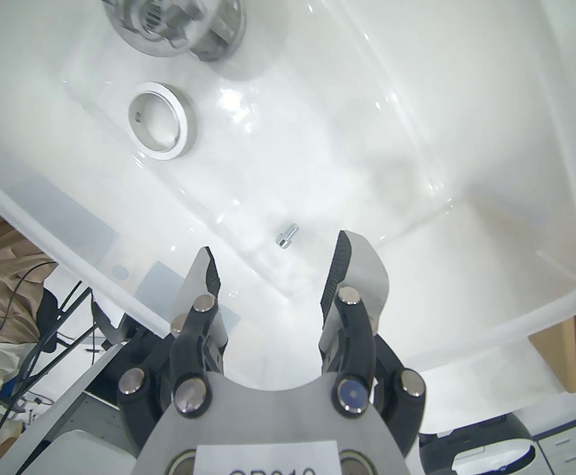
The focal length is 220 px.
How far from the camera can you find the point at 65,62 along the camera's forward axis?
0.480 feet

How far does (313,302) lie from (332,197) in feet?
0.357

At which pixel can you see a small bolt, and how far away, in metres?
[286,235], 0.184 metres

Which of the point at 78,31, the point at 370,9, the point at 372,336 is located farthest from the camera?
the point at 78,31

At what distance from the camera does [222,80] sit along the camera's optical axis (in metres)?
0.145

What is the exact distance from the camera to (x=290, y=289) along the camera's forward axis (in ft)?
0.731

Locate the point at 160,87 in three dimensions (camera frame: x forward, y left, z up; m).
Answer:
(0.148, 0.086, 0.104)

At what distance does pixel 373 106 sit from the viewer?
0.136 m

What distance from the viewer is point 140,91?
0.153m

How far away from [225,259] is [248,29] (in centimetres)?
17.9

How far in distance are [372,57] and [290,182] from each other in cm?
9.5

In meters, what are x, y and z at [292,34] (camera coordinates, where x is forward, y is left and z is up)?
(0.126, -0.007, 0.122)

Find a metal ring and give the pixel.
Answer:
(161, 121)

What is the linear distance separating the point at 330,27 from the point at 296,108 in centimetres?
4.8

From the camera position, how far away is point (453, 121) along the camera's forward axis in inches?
5.08

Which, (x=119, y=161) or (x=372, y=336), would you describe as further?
(x=119, y=161)

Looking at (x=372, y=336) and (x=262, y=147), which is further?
(x=262, y=147)

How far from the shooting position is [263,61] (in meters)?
0.136

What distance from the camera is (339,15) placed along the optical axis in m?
0.116
